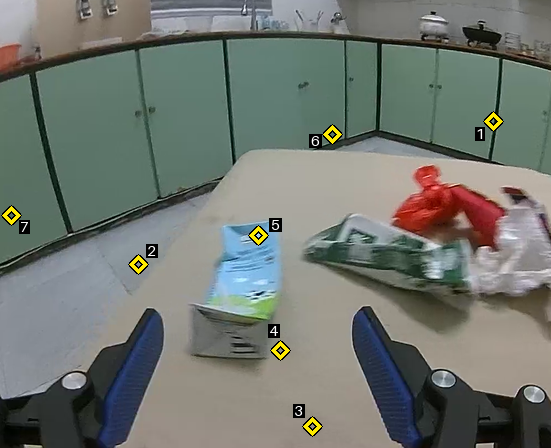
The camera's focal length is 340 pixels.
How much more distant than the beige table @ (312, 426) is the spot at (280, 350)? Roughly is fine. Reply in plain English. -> Along the viewing axis, the spot at (280, 350) lies beyond the beige table @ (312, 426) by 5 centimeters.
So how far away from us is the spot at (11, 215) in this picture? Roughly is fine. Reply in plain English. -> The camera is separated from the spot at (11, 215) by 102 centimeters.
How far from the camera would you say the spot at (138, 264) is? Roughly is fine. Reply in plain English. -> The spot at (138, 264) sits 114 centimeters from the camera.
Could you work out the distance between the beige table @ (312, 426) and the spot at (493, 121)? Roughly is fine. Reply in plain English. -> The distance of the beige table @ (312, 426) from the spot at (493, 121) is about 225 centimeters.
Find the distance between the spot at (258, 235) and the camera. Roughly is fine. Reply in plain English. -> The estimated depth of the spot at (258, 235) from the camera is 27 centimeters.
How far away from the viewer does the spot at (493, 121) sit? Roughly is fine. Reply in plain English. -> The z-distance from the camera to the spot at (493, 121) is 176 centimeters.
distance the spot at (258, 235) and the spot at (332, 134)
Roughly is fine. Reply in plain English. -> The direct distance between the spot at (258, 235) and the spot at (332, 134) works out to 199 centimeters.
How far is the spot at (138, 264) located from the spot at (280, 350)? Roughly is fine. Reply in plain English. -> Measured point to point, the spot at (138, 264) and the spot at (280, 350) are 106 centimeters apart.
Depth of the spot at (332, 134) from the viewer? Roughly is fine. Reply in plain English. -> From the viewpoint of this photo, the spot at (332, 134) is 213 centimeters away.
